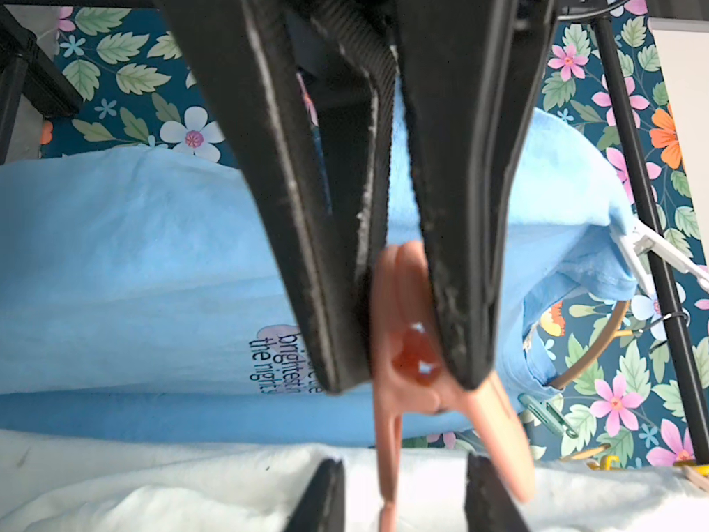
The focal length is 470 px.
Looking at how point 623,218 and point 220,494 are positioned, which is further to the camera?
point 623,218

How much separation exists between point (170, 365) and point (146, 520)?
16.1 centimetres

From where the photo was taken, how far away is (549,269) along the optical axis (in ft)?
1.14

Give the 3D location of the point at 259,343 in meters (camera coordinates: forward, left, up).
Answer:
(0.360, 0.067, -0.051)

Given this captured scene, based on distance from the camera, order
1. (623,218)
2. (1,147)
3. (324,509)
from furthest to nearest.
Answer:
(1,147) > (623,218) > (324,509)

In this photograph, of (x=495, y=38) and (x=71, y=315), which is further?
(x=71, y=315)

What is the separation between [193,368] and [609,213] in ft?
1.03

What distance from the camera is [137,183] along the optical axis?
0.26 m

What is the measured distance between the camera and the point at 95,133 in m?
0.63

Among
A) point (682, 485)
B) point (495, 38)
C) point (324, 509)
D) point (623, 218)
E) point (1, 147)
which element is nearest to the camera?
point (495, 38)

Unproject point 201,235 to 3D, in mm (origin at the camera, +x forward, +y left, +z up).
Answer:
(268, 83, 18)

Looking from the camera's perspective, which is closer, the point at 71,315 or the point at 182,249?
the point at 182,249

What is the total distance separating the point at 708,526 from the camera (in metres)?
0.21

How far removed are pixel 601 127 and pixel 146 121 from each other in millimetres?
667

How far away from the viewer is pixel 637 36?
0.74 meters

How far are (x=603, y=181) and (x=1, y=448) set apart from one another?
39.4cm

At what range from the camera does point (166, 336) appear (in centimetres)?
33.6

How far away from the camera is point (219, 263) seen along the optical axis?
0.27m

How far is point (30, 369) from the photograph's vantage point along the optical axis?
1.124 feet

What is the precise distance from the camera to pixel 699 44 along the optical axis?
2.821ft

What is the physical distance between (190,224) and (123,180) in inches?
1.58

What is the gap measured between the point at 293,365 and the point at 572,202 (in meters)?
0.24

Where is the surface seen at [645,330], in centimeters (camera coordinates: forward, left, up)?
(63.3, -40.7, -8.2)
